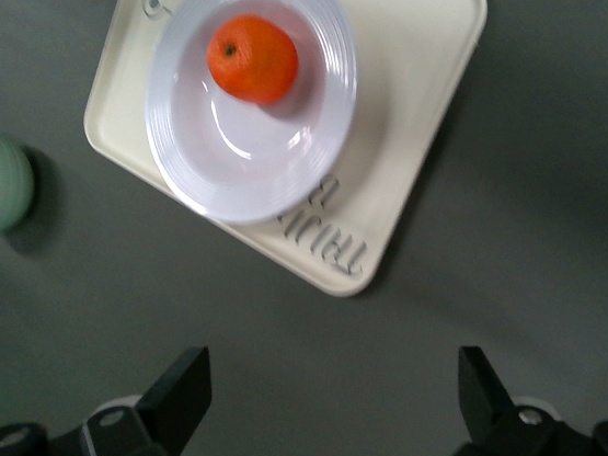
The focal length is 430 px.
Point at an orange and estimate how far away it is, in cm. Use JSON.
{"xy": [253, 57], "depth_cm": 32.2}
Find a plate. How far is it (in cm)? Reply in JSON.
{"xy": [175, 156], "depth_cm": 41.0}
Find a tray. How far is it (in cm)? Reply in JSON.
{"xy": [416, 68], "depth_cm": 33.0}
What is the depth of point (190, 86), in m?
0.411
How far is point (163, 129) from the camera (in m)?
0.411
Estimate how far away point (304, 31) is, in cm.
34.8
